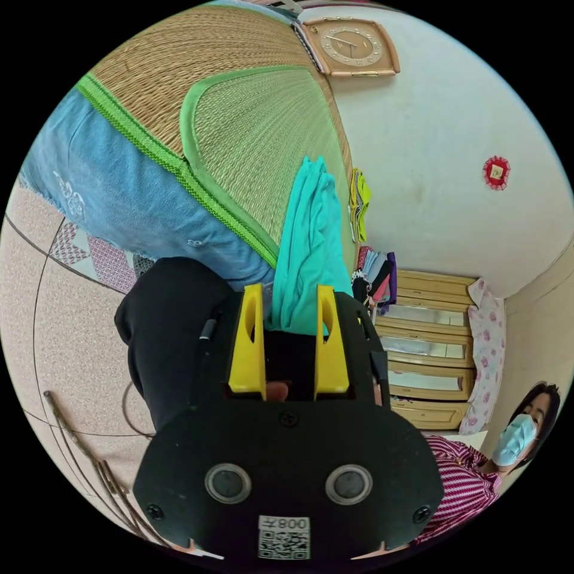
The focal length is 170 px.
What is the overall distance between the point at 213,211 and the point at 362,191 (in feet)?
3.080

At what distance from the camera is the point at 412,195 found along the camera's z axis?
85.4 centimetres

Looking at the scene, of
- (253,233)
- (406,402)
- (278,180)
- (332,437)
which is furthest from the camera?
(406,402)

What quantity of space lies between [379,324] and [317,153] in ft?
5.496

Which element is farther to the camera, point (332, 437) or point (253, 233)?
point (253, 233)

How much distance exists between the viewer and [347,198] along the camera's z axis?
0.718 m

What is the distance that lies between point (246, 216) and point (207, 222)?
0.038 m

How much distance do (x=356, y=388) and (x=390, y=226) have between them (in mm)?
1528

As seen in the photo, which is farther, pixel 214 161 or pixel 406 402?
pixel 406 402

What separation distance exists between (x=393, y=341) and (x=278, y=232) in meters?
1.786

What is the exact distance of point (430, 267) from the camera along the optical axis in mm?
1507

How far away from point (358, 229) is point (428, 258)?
121.1cm

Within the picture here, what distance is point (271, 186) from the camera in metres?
0.188

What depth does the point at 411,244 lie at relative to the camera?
1.308 meters

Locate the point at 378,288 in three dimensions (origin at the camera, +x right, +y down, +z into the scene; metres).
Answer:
(0.769, -0.034, 1.345)

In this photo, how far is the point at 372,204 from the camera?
1064mm

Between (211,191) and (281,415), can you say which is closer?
(281,415)

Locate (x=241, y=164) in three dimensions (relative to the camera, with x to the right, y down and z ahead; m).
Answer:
(-0.049, -0.131, 0.139)

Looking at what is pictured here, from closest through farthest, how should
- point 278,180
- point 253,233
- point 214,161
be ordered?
point 214,161 < point 253,233 < point 278,180

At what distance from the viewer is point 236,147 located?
0.422ft

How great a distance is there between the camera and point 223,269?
0.759 ft

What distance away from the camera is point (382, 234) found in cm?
132.8

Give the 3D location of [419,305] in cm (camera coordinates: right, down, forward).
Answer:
(137.1, 13.6, 146.4)
